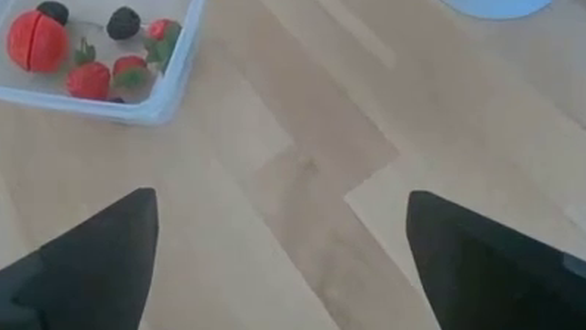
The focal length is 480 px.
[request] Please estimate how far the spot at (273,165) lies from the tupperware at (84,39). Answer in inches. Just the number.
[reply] 6.7
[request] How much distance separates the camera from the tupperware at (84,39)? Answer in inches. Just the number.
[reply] 13.5
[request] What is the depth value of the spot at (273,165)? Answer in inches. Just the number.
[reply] 12.6
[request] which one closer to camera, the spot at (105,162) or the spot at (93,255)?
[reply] spot at (93,255)
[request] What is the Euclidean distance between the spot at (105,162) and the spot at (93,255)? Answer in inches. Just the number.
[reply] 11.0
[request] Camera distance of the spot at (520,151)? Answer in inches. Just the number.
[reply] 12.1
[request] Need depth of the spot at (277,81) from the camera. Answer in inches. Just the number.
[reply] 13.5
